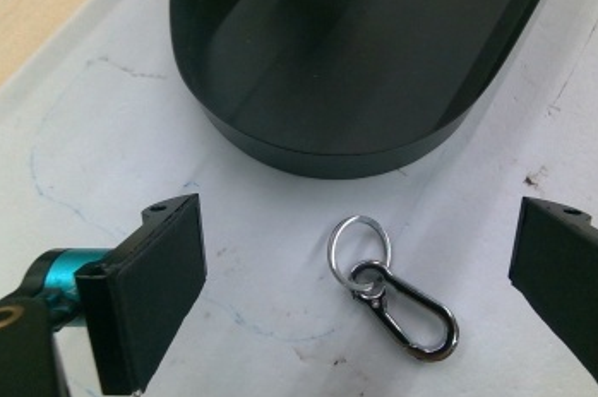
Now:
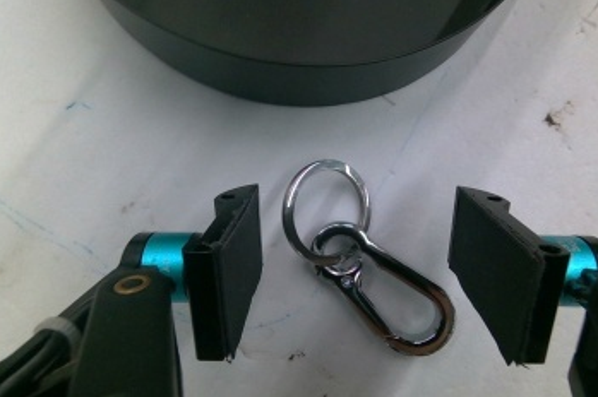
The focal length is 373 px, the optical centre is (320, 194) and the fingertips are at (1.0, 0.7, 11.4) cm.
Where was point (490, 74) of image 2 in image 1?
[479, 149]
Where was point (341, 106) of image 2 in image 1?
[368, 178]
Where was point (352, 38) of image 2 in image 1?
[375, 130]
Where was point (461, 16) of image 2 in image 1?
[453, 110]
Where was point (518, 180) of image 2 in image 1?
[506, 228]
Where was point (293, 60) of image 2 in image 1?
[333, 148]
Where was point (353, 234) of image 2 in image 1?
[379, 268]
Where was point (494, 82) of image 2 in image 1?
[482, 155]
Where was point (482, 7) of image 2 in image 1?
[467, 103]
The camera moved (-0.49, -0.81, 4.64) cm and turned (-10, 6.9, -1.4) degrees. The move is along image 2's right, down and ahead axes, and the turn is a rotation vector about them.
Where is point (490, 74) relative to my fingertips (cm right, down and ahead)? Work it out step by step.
Same point in image 1: (479, 149)
Lens distortion: small
Corrected for the turn = (479, 149) rotated by (10, -6.9, 1.4) degrees = (435, 88)
Parallax in x = 435 - 490 = -55 px
Pixels from centre = 435 - 320 = 115 px
Depth = (focal length · move right - pixels from centre · move ahead) / parallax = (373 · (-0.49) - 115 · 4.64) / (-55) = (-182.77 - 533.6) / (-55) = -716.37 / (-55) = 13.0 cm
Right of the camera = (x - centre x) · depth / focal length = (490 - 320) · 13.0 / 373 = 5.9 cm
Down from the camera = (y - centre y) · depth / focal length = (74 - 194) · 13.0 / 373 = -4.2 cm
From the fingertips = (right, down, depth) - fingertips = (5.9, -4.2, 13.0) - (1.0, 0.7, 11.4) = (4.9, -4.9, 1.6) cm
Between the fingers? no
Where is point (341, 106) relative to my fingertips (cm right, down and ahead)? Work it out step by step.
Same point in image 1: (368, 178)
Lens distortion: small
Corrected for the turn = (368, 178) rotated by (10, -6.9, 1.4) degrees = (324, 113)
Parallax in x = 324 - 341 = -17 px
Pixels from centre = 324 - 320 = 4 px
Depth = (focal length · move right - pixels from centre · move ahead) / parallax = (373 · (-0.49) - 4 · 4.64) / (-17) = (-182.77 - 18.56) / (-17) = -201.33 / (-17) = 11.8 cm
Right of the camera = (x - centre x) · depth / focal length = (341 - 320) · 11.8 / 373 = 0.7 cm
Down from the camera = (y - centre y) · depth / focal length = (106 - 194) · 11.8 / 373 = -2.8 cm
From the fingertips = (right, down, depth) - fingertips = (0.7, -2.8, 11.8) - (1.0, 0.7, 11.4) = (-0.3, -3.5, 0.4) cm
Between the fingers? no
